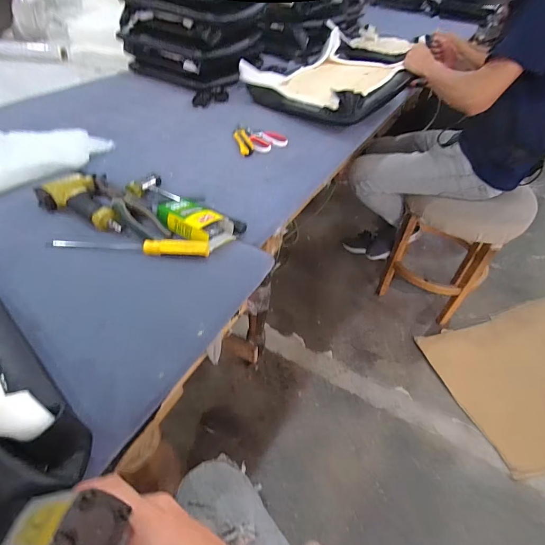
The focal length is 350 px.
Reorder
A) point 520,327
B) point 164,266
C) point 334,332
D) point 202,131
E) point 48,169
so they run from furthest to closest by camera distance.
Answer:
1. point 520,327
2. point 334,332
3. point 202,131
4. point 48,169
5. point 164,266

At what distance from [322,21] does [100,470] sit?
2.106m

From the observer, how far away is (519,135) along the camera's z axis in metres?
1.085

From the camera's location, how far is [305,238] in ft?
6.209

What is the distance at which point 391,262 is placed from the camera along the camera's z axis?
1.500m

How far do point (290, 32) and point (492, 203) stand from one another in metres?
1.323

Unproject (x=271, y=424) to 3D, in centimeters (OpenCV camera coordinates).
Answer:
(-0.4, 51.3, 117.3)

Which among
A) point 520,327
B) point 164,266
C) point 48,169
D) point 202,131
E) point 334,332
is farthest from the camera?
point 520,327

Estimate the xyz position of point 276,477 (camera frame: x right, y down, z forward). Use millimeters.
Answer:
(14, 625, 1060)

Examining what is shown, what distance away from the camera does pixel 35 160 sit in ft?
2.588

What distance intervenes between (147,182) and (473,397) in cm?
176.1

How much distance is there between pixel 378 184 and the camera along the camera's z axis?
48.32 inches

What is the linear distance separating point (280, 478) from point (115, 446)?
801mm

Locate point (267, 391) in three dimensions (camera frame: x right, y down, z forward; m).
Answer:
(-0.018, 0.426, 1.244)

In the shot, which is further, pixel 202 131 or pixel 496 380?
pixel 496 380

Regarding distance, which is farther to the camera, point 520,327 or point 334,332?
point 520,327

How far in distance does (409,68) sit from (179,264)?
1.132m

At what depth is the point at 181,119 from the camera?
1092 mm

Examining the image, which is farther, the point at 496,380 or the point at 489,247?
the point at 496,380

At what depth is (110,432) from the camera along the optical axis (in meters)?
0.411

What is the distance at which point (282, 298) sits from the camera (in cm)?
154.0

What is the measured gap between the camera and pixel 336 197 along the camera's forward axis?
198.4 centimetres

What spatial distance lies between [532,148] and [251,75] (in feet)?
3.157
